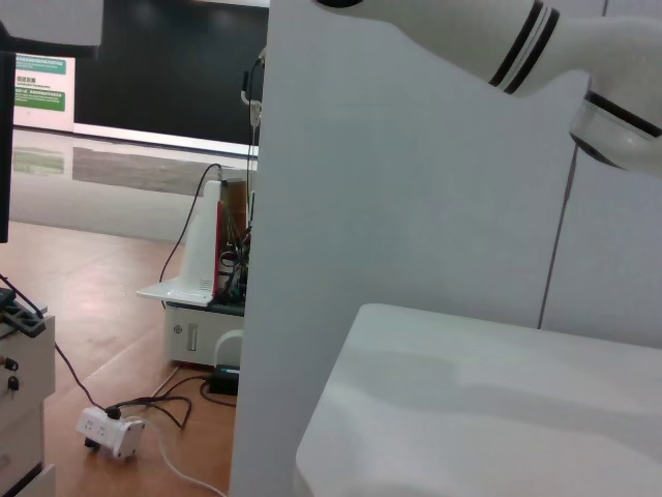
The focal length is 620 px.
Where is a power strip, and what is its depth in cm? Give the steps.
Position in the image: (109, 429)
Edge pixels: (78, 421), (139, 441)
Apparent size = √((139 - 78)² + (441 - 421)²) = 64 px
Real size ≈ 15.9 cm
Distance from the camera = focal length × real size / apparent size = 620 × 15.9 / 64 = 154.0 cm
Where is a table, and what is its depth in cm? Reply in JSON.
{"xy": [465, 415], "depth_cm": 50.1}
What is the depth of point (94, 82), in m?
4.853
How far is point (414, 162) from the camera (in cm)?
74.6
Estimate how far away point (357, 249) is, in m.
0.782
